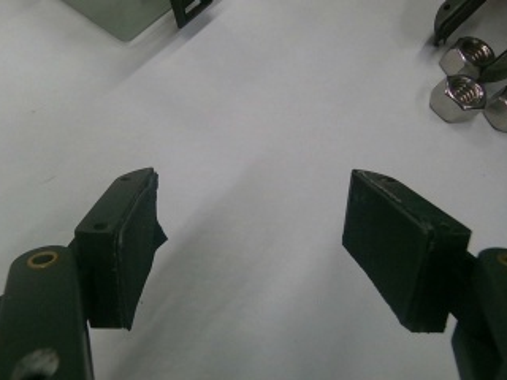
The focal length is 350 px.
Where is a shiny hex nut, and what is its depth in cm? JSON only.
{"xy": [468, 57], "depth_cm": 17.5}
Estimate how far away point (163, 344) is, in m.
0.121
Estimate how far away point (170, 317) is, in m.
0.125
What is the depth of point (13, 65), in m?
0.159
